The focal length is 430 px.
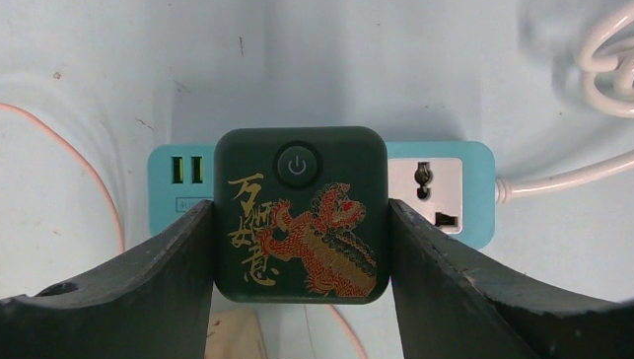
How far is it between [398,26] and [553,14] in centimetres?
7.7

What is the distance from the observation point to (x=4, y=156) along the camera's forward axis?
230mm

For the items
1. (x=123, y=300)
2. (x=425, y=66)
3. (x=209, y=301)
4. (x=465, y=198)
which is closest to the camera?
(x=123, y=300)

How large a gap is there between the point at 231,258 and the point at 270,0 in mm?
147

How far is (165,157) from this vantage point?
0.634ft

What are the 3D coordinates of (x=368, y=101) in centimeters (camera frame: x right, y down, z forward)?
(2.6, -4.1, 21.8)

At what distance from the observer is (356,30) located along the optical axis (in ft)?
0.71

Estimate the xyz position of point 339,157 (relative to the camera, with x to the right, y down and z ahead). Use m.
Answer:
(0.007, -0.007, 0.128)

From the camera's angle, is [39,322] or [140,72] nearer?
[39,322]

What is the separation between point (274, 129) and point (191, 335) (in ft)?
0.21

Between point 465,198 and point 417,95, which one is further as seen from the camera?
point 417,95

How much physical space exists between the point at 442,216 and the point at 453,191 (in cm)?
1.2

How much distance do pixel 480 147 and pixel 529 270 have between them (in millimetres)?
73

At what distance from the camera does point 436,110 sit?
0.22m

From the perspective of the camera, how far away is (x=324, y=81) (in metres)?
0.22

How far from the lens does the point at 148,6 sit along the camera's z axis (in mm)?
220

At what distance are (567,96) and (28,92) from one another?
28.6 cm

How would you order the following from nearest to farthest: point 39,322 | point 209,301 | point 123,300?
1. point 39,322
2. point 123,300
3. point 209,301

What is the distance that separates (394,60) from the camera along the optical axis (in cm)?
21.6

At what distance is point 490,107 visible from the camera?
0.708 feet

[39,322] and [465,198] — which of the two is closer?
[39,322]

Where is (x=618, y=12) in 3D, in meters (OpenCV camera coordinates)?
(0.140, -0.078, 0.196)

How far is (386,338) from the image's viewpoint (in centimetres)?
22.7
